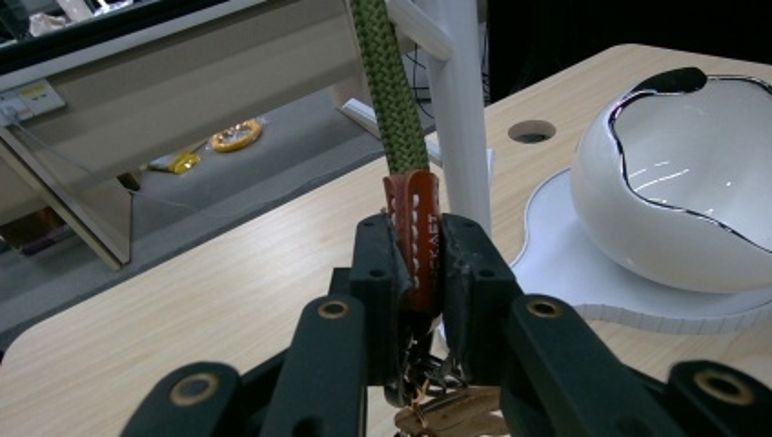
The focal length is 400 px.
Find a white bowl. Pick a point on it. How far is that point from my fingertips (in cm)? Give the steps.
Where the fingertips would meet: pixel (419, 244), depth ≈ 11.4 cm
White bowl: pixel (670, 168), depth ≈ 27.2 cm
Ahead = object depth − fingertip depth = 27.2 − 11.4 = 15.8 cm
Right of the fingertips ≈ 18.8 cm
Down from the fingertips ≈ -4.3 cm
Straight-line distance = √(ahead² + right² + down²) = √(15.8² + 18.8² + (-4.3)²) = 24.9 cm
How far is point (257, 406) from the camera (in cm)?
6.5
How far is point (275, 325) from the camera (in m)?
0.302
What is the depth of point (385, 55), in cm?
9.5
